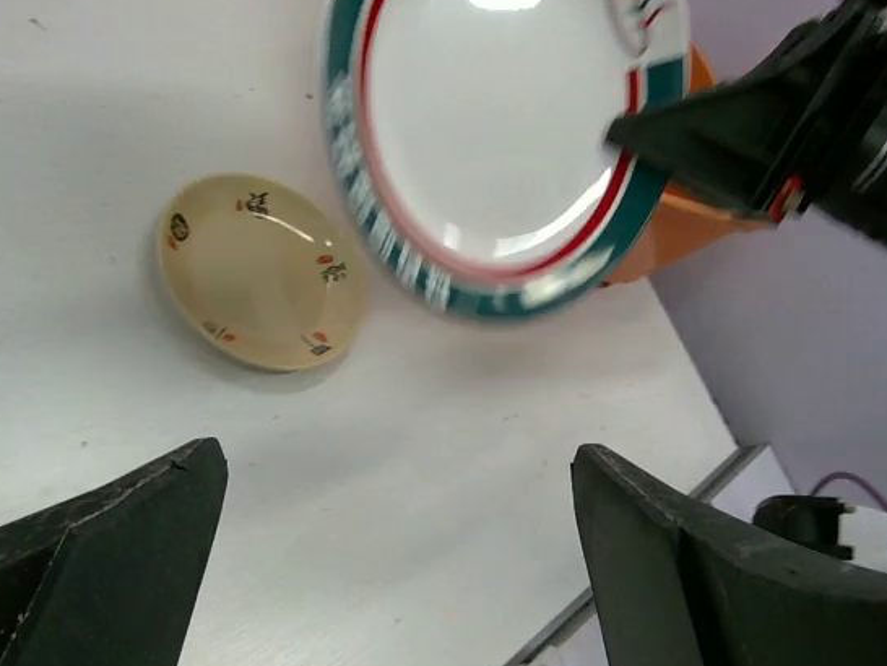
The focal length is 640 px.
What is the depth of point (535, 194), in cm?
30.5
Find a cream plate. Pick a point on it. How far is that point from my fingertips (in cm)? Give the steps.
Where the fingertips would meet: pixel (394, 456), depth ≈ 14.9 cm
Cream plate: pixel (262, 273), depth ≈ 44.9 cm
Ahead = object depth - fingertip depth = 44.9 - 14.9 = 30.0 cm
Right of the fingertips ≈ -10.4 cm
Down from the fingertips ≈ -9.5 cm
Straight-line distance = sqrt(ahead^2 + right^2 + down^2) = sqrt(30.0^2 + (-10.4)^2 + (-9.5)^2) = 33.1 cm
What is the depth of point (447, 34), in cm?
27.1
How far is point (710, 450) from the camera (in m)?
0.722
